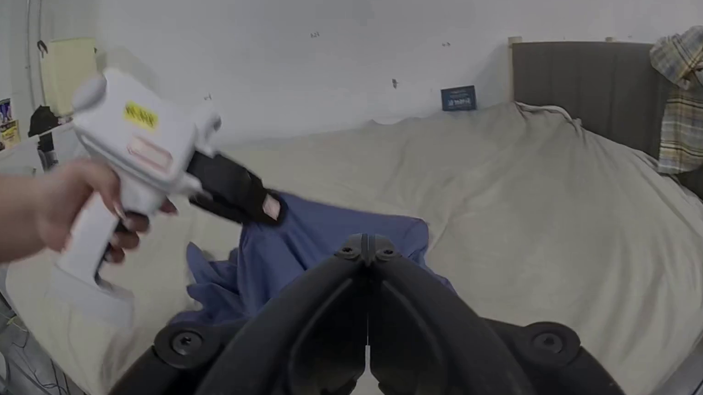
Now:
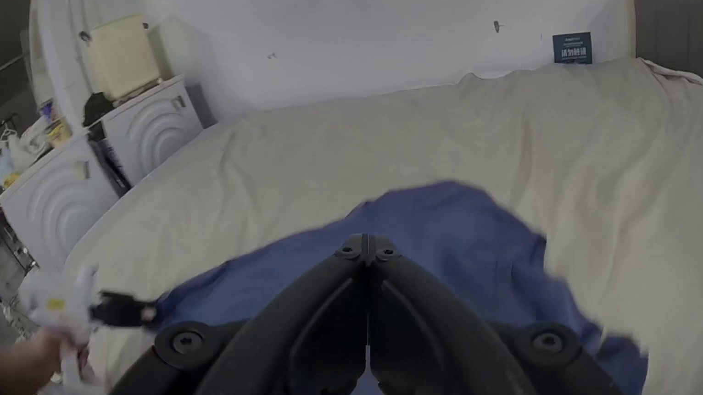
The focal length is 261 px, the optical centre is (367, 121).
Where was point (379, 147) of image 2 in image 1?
[295, 168]
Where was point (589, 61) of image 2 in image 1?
[473, 108]
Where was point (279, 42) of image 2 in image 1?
[215, 85]
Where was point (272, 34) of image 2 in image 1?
[211, 77]
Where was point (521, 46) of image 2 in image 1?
[413, 98]
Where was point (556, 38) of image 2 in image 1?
[444, 91]
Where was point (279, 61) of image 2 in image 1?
[214, 102]
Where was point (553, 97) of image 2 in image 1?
[431, 133]
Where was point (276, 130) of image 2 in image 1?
hidden
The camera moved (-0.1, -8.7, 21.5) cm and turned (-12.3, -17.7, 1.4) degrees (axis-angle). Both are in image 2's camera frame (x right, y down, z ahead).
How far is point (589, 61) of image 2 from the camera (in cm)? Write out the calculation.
In image 1: (473, 108)
Lens distortion: too large to triangulate
Estimated depth: about 77.5 cm
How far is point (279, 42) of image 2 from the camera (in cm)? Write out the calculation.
In image 1: (215, 85)
Lens distortion: too large to triangulate
Estimated depth: about 113.0 cm
